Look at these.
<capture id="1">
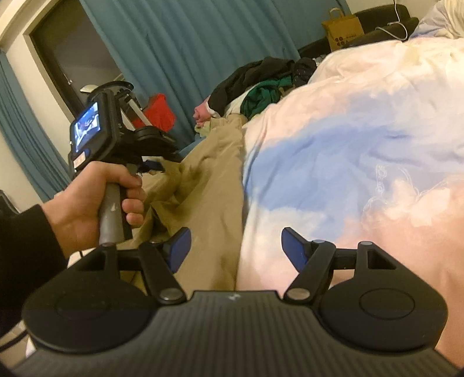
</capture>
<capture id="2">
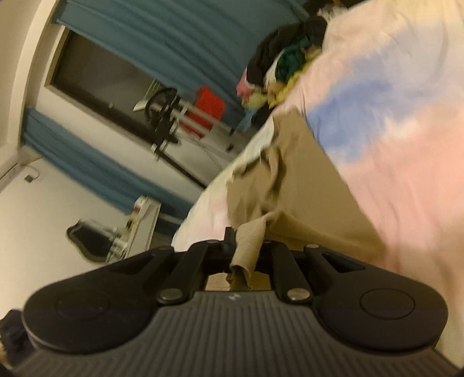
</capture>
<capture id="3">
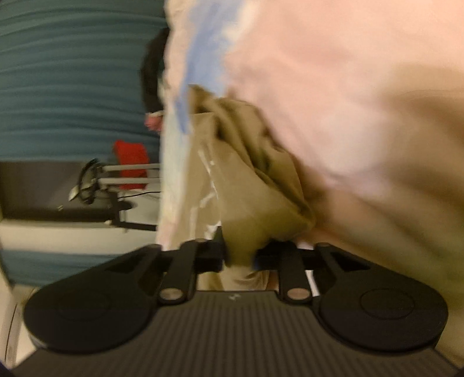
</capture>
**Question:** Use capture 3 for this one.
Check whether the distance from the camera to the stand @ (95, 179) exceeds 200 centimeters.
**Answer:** No

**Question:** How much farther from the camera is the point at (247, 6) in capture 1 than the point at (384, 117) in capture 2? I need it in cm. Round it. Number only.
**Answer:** 81

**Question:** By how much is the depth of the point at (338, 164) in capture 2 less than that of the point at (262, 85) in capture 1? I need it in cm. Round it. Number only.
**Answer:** 62

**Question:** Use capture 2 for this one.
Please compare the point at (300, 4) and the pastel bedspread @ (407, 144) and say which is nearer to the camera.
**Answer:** pastel bedspread @ (407, 144)

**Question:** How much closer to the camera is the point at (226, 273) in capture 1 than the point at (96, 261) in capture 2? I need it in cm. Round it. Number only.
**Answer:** 125

